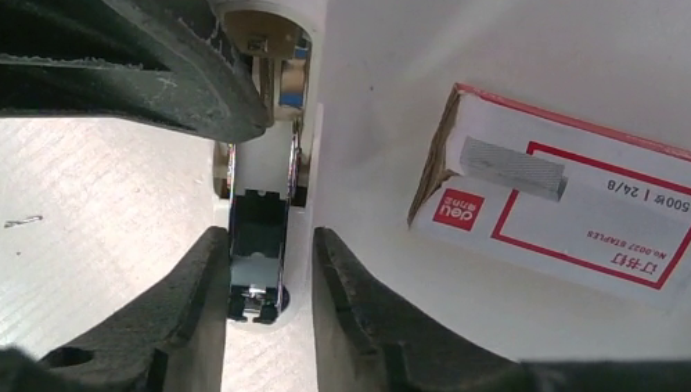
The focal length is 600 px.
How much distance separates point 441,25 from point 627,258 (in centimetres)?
7.4

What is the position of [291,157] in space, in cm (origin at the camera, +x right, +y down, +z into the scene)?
(-1.3, -0.9, 14.3)

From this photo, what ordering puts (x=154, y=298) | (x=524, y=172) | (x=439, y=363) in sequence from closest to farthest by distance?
(x=439, y=363)
(x=154, y=298)
(x=524, y=172)

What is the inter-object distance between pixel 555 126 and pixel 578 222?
24mm

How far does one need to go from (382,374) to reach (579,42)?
0.123 meters

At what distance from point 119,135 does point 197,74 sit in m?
0.088

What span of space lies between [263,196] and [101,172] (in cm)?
5.4

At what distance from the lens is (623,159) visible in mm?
147

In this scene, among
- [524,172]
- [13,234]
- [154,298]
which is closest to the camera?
[154,298]

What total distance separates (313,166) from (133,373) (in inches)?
3.71

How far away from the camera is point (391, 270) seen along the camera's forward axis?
0.171 metres

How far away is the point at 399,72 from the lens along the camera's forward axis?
0.160m

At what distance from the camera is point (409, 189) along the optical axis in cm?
16.6

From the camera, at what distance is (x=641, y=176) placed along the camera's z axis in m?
0.147

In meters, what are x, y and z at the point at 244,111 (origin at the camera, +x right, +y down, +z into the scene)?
(-0.019, -0.015, 0.106)

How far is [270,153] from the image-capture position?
5.64 inches

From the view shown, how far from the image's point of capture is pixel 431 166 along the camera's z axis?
157 mm

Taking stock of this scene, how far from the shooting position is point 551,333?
173 millimetres

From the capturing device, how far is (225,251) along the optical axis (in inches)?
4.96

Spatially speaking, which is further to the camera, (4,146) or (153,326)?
(4,146)

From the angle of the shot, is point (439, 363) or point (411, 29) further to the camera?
point (411, 29)

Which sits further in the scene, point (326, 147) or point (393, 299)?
point (326, 147)

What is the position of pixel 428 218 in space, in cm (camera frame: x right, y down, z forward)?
(2.0, 0.5, 15.3)
